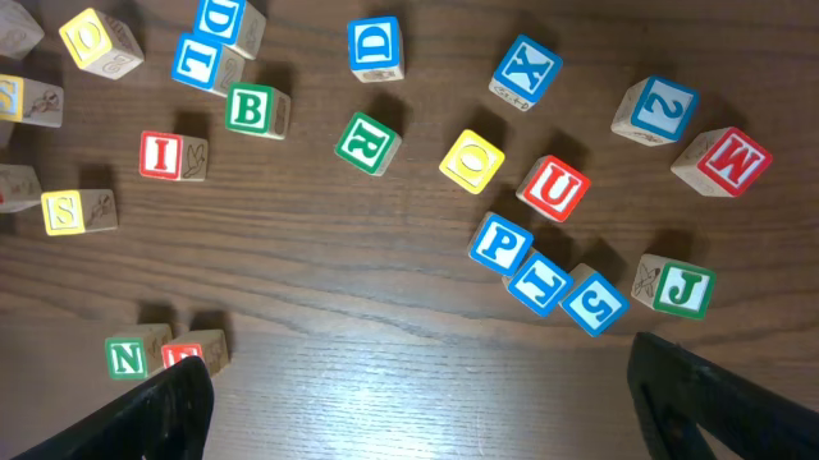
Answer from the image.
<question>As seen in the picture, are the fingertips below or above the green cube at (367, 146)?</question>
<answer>below</answer>
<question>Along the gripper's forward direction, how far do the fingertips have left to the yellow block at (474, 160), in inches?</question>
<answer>about 6.8 in</answer>
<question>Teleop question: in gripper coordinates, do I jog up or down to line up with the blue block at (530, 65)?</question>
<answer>up</answer>
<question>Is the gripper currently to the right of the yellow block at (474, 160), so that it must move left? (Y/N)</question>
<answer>N</answer>
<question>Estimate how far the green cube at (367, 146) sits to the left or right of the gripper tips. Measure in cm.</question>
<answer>left: 2.4 cm</answer>
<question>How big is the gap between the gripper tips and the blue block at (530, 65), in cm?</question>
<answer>about 20.8 cm</answer>
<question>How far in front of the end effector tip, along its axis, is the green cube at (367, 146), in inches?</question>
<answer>about 7.2 in</answer>
